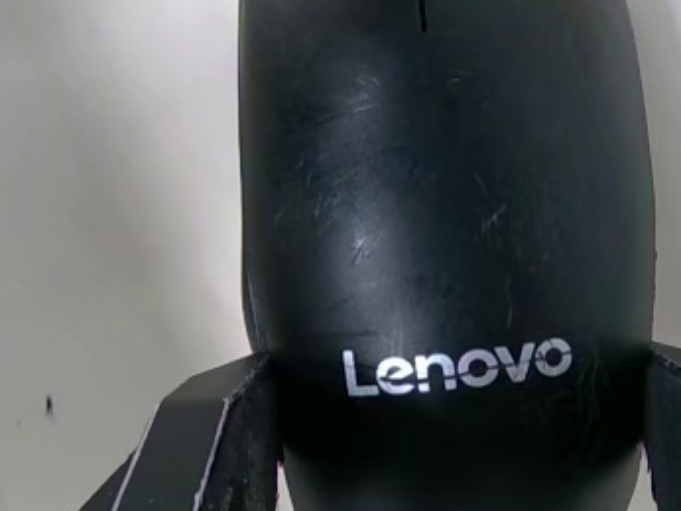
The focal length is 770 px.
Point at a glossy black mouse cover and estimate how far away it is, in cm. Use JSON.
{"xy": [451, 217], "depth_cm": 8.8}
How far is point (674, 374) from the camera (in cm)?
8.6
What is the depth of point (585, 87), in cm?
9.6
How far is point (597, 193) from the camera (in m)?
0.092
